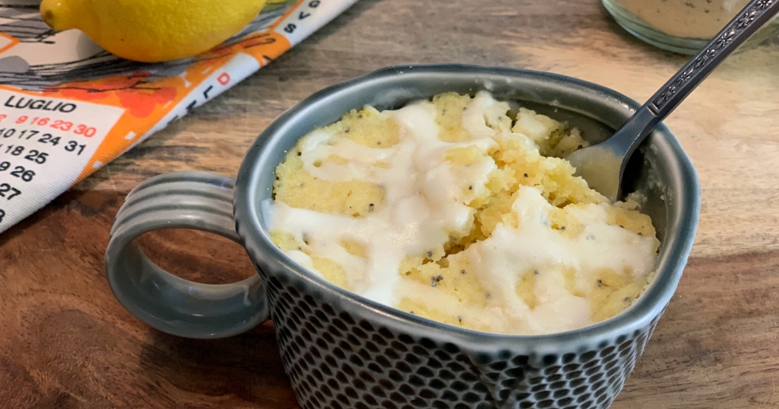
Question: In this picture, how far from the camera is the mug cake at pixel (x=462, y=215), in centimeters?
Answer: Looks like 23.3 centimeters.

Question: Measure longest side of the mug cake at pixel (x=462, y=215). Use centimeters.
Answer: Somewhere around 9.7 centimeters.

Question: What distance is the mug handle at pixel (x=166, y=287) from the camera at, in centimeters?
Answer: 25.6 centimeters from the camera.

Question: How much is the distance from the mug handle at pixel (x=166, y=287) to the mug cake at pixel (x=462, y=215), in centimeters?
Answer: About 8.4 centimeters, straight-line.

